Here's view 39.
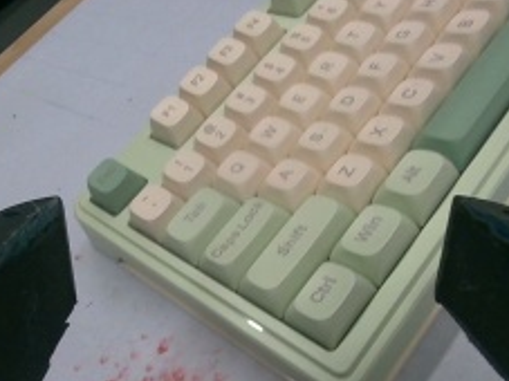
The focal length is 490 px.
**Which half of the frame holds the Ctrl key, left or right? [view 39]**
right

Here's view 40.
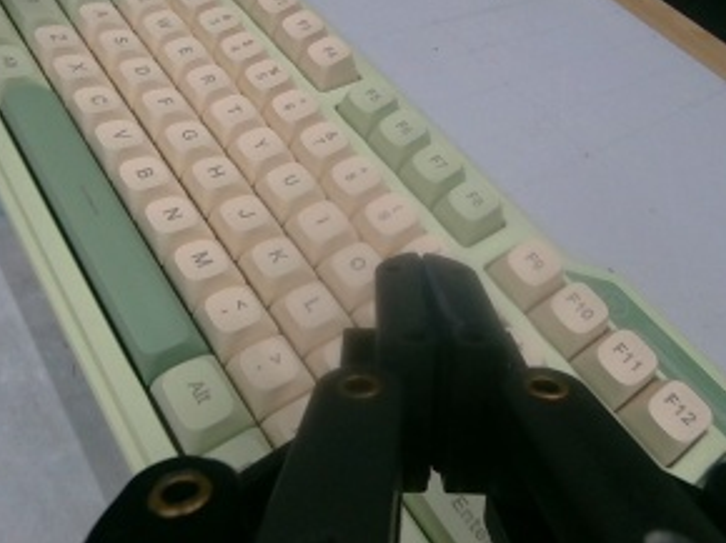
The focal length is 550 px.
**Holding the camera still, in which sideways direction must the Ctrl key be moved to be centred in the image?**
right

